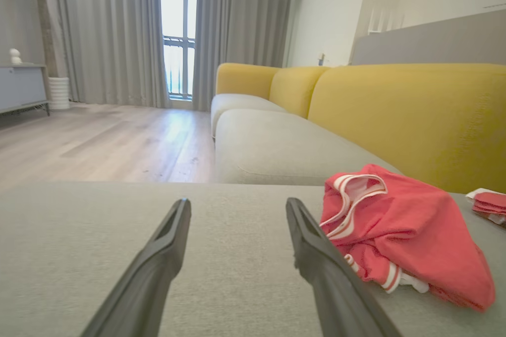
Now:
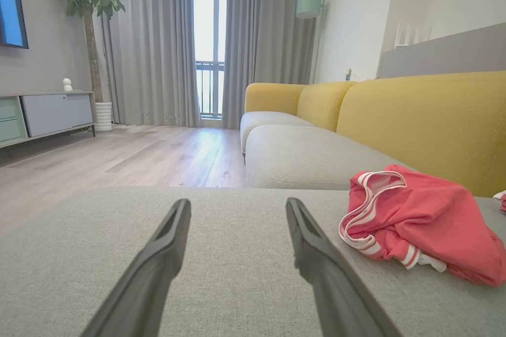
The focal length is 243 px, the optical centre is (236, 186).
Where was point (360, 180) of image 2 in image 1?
[336, 184]
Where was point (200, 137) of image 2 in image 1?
[169, 118]
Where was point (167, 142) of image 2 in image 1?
[132, 124]
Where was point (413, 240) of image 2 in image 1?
[394, 258]
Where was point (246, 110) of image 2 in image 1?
[216, 92]
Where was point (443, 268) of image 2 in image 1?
[425, 289]
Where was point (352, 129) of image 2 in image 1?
[323, 116]
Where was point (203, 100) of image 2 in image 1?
[172, 79]
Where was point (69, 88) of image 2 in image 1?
[17, 61]
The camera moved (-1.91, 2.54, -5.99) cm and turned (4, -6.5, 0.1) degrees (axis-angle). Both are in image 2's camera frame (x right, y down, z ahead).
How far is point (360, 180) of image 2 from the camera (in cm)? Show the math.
Match in image 1: (336, 184)
Lens distortion: small
Without the rotation = (336, 184) rotated by (-4, 6.5, -0.1) degrees = (370, 201)
Parallax in y = 201 − 180 = 21 px
Pixels from centre = 201 − 186 = 15 px
Depth = (focal length × move down − pixels from centre × move ahead) ÷ parallax = (243 × 2.54 − 15 × (-5.99)) ÷ 21 = (617.22 − (-89.85)) ÷ 21 = 707.07 ÷ 21 = 33.7 cm
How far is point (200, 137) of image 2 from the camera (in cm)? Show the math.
Match in image 1: (169, 118)
Lens distortion: small
Without the rotation = (169, 118) rotated by (-4, 6.5, -0.1) degrees = (199, 137)
Parallax in x = 199 − 200 = -1 px, too small to triangulate
Depth ≈ 304.5 cm
